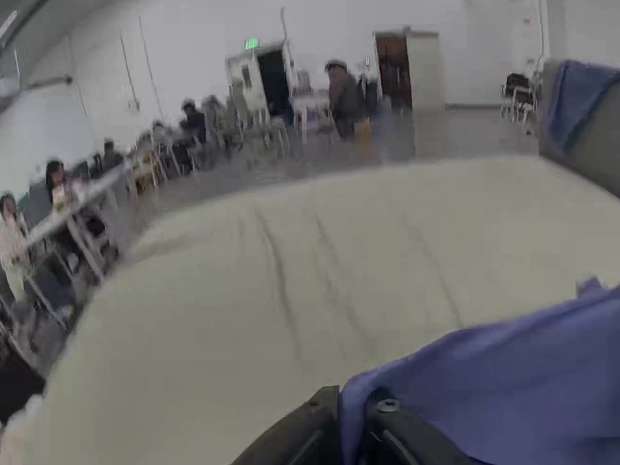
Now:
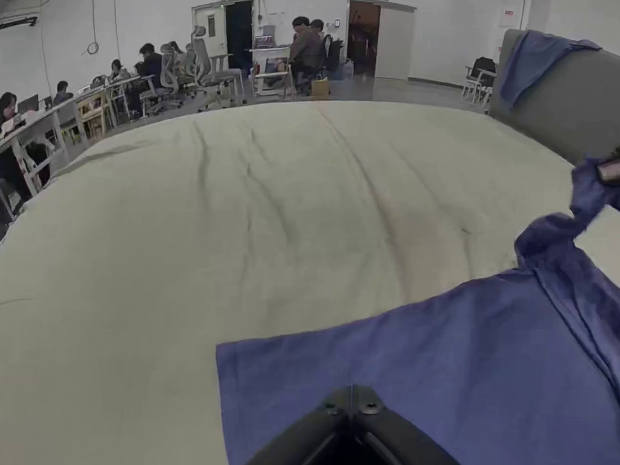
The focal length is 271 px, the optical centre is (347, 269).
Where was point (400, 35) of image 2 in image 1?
[429, 63]
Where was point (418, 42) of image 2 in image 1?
[448, 67]
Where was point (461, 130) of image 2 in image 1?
[521, 192]
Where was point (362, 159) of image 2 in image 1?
[438, 263]
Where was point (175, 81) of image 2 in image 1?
[221, 136]
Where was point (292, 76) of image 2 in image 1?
[334, 121]
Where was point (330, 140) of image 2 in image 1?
[401, 236]
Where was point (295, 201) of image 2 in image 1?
[384, 334]
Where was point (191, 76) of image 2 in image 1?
[235, 130]
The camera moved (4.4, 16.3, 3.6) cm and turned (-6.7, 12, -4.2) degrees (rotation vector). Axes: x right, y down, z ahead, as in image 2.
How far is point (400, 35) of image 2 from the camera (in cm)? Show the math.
Same point in image 1: (429, 63)
Lens distortion: too large to triangulate
Depth ≈ 499.1 cm
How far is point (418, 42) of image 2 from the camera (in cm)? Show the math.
Same point in image 1: (448, 67)
Lens distortion: too large to triangulate
Depth ≈ 515.4 cm
